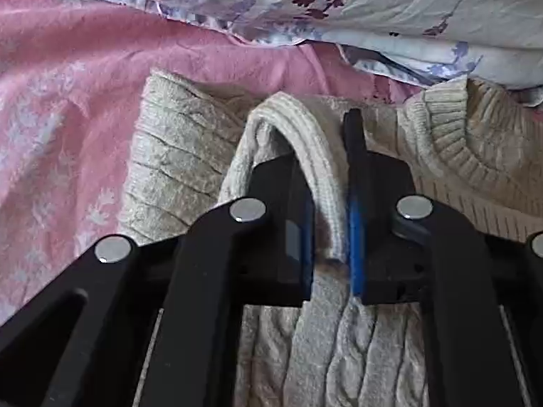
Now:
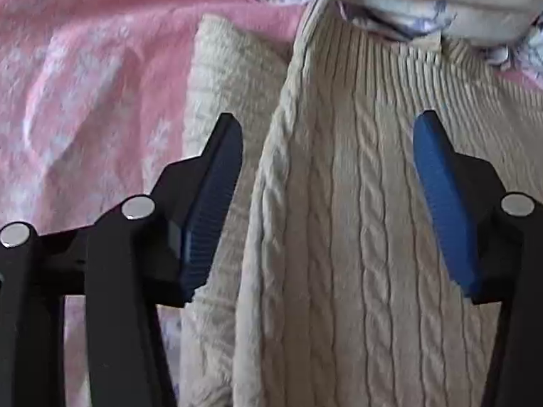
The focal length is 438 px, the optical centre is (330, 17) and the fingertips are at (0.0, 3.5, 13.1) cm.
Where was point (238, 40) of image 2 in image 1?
[185, 103]
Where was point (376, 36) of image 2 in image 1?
[384, 81]
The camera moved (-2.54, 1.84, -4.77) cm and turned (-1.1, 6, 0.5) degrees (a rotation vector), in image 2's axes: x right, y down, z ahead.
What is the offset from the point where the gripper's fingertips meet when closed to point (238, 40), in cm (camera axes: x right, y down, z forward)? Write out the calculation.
Same point in image 1: (185, 103)
Lens distortion: small
With the camera's turn undone = (185, 103) rotated by (1.1, -6, -0.5) degrees = (133, 99)
Parallax in x = 133 − 238 = -105 px
Pixels from centre = 133 − 330 = -197 px
Depth = (focal length × move right − pixels from centre × move ahead) / parallax = (438 × (-2.54) − (-197) × (-4.77)) / (-105) = (-1112.52 − 939.69) / (-105) = -2052.21 / (-105) = 19.5 cm
Right of the camera = (x − centre x) × depth / focal length = (238 − 330) × 19.5 / 438 = -4.1 cm
Down from the camera = (y − centre y) × depth / focal length = (40 − 17) × 19.5 / 438 = 1.0 cm
From the fingertips = (right, down, depth) − fingertips = (-4.1, 1.0, 19.5) − (0.0, 3.5, 13.1) = (-4.1, -2.5, 6.4) cm
Would the fingertips close on that exact spot? no
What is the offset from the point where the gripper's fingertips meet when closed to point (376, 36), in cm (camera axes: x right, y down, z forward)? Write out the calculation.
Same point in image 1: (384, 81)
Lens distortion: small
With the camera's turn undone = (384, 81) rotated by (1.1, -6, -0.5) degrees = (338, 72)
Parallax in x = 338 − 376 = -38 px
Pixels from centre = 338 − 330 = 8 px
Depth = (focal length × move right − pixels from centre × move ahead) / parallax = (438 × (-2.54) − 8 × (-4.77)) / (-38) = (-1112.52 − (-38.16)) / (-38) = -1074.36 / (-38) = 28.3 cm
Right of the camera = (x − centre x) × depth / focal length = (376 − 330) × 28.3 / 438 = 3.0 cm
Down from the camera = (y − centre y) × depth / focal length = (36 − 17) × 28.3 / 438 = 1.2 cm
From the fingertips = (right, down, depth) − fingertips = (3.0, 1.2, 28.3) − (0.0, 3.5, 13.1) = (3.0, -2.3, 15.2) cm
Would the fingertips close on that exact spot? no
